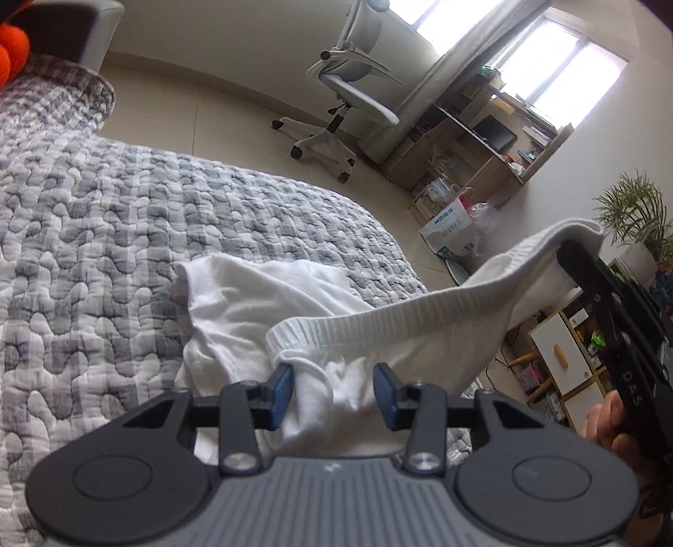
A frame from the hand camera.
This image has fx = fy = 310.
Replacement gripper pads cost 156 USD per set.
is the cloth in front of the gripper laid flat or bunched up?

bunched up, partly lifted

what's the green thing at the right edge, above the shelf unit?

a leafy plant

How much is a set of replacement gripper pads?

A set of replacement gripper pads costs 156 USD.

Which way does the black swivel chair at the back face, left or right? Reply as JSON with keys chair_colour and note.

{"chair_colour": "white/light grey", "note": "The swivel chair isn't black; its seat and frame are light, with dark casters."}

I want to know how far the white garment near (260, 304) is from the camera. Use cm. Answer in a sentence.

The white garment near (260, 304) appears at a camera distance of 19.2 centimeters.

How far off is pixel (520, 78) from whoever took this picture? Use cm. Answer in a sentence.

Pixel (520, 78) lies at roughly 169.3 centimeters from the camera.

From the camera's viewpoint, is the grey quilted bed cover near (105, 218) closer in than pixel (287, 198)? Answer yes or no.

yes

